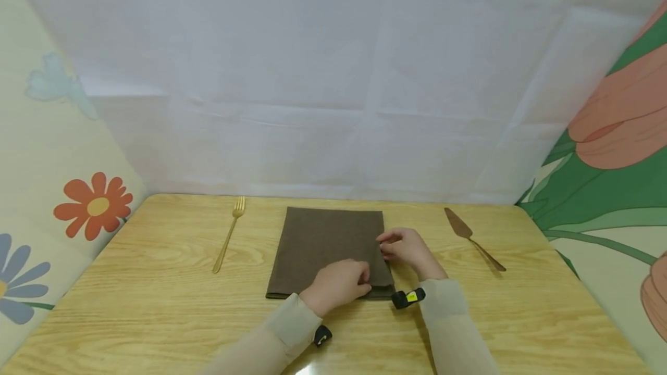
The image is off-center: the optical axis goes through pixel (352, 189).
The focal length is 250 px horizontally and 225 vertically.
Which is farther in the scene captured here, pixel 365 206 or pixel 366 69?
pixel 365 206

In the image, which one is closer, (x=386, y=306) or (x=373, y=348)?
(x=373, y=348)

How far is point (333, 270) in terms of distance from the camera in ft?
1.399

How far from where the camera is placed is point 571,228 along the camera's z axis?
578mm

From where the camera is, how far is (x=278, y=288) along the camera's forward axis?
0.467m

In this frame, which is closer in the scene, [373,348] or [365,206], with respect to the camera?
[373,348]

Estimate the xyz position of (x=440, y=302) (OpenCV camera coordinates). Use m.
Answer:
(0.137, 0.197, 0.397)

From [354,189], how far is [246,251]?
0.297m

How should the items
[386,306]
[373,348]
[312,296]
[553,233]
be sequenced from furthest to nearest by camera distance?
[553,233] > [386,306] > [373,348] > [312,296]

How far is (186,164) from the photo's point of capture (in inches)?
22.37

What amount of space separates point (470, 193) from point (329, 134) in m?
0.427

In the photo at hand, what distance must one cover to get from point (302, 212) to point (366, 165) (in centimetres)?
20.0

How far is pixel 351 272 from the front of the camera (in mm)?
420

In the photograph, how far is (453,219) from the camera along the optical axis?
0.669m

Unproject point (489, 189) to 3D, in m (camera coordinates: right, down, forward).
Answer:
(0.373, 0.003, 0.694)

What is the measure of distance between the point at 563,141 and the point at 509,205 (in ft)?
0.727

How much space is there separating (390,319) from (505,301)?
9.44 inches

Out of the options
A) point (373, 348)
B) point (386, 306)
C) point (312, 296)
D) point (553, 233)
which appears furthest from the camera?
point (553, 233)

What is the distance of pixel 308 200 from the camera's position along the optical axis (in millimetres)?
673

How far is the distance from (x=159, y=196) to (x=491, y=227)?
84.4cm

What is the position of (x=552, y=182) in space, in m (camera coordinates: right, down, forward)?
(0.507, -0.017, 0.644)

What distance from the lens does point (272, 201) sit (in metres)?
0.652

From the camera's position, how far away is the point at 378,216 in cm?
63.1
